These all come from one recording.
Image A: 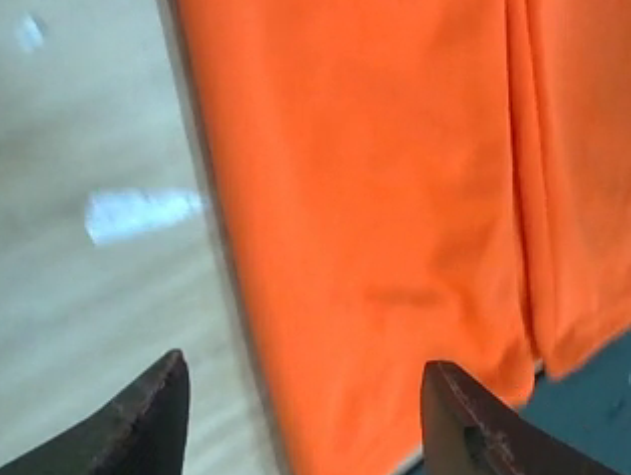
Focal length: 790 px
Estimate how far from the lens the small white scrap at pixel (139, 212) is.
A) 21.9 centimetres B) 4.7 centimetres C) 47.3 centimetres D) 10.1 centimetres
A
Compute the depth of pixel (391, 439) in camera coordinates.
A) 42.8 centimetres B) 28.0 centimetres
B
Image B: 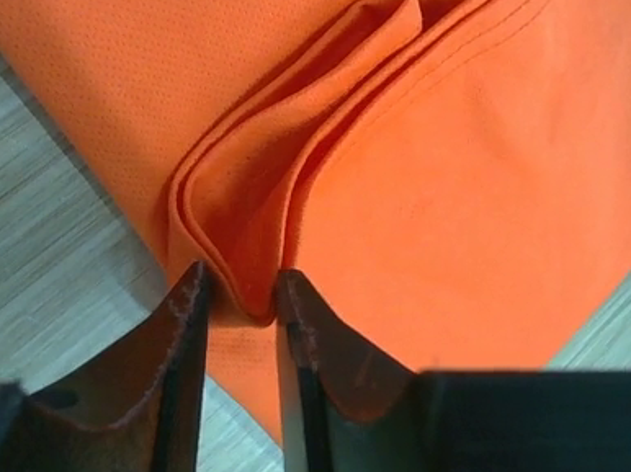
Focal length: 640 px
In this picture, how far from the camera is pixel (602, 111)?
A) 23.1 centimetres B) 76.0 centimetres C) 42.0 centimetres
A
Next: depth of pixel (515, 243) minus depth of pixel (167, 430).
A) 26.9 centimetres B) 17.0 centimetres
B
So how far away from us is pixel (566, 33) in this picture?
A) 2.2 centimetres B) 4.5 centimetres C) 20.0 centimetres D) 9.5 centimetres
C
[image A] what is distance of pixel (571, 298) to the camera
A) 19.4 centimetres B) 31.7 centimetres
B
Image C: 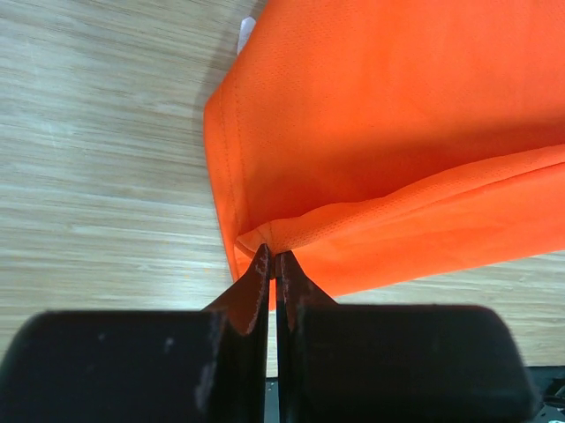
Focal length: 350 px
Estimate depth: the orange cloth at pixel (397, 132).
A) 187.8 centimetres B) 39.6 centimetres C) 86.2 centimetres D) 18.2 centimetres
D
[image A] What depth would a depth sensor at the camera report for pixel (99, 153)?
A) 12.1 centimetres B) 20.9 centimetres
B
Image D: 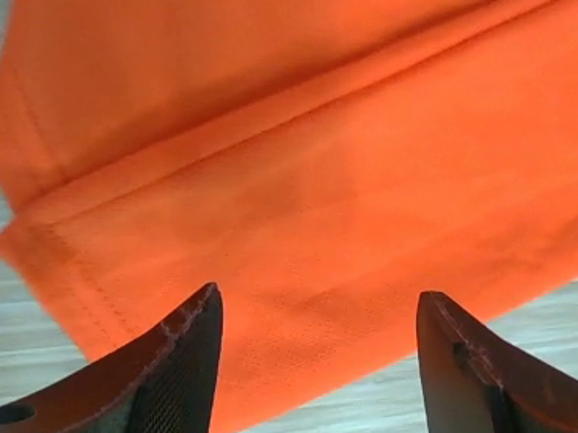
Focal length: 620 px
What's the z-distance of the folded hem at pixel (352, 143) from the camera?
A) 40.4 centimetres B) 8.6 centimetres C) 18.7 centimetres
C
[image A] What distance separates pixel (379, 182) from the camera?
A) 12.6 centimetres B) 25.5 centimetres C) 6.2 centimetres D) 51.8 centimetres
B
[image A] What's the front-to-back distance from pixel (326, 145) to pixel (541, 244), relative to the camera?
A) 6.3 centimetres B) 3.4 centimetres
A
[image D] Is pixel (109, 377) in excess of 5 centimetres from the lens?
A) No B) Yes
B
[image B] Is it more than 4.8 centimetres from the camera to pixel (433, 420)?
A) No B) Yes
A
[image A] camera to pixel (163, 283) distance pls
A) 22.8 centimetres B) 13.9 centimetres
A
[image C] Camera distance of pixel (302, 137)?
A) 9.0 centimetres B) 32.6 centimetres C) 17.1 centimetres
C
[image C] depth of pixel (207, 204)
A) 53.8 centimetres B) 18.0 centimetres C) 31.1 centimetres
B
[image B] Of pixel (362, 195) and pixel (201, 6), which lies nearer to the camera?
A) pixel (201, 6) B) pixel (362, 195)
A
